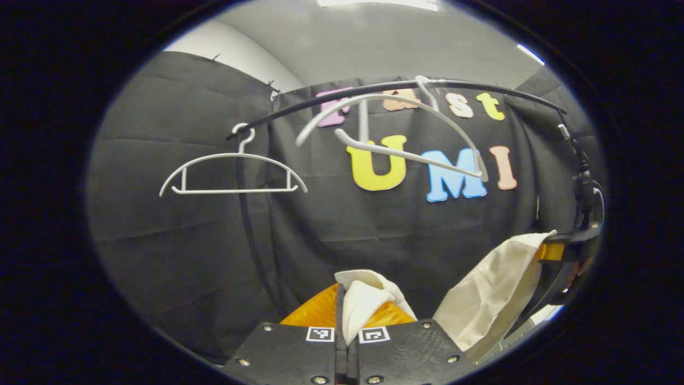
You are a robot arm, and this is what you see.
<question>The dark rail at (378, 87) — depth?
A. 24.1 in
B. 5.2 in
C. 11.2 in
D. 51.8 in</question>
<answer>C. 11.2 in</answer>
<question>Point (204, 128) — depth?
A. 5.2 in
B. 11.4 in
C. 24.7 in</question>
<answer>C. 24.7 in</answer>
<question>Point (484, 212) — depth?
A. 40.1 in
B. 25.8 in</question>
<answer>B. 25.8 in</answer>
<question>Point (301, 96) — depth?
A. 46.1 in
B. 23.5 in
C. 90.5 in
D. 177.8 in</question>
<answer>A. 46.1 in</answer>
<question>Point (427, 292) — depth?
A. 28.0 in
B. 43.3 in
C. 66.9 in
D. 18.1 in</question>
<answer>A. 28.0 in</answer>
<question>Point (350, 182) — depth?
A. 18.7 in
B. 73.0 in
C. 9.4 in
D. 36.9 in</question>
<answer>D. 36.9 in</answer>
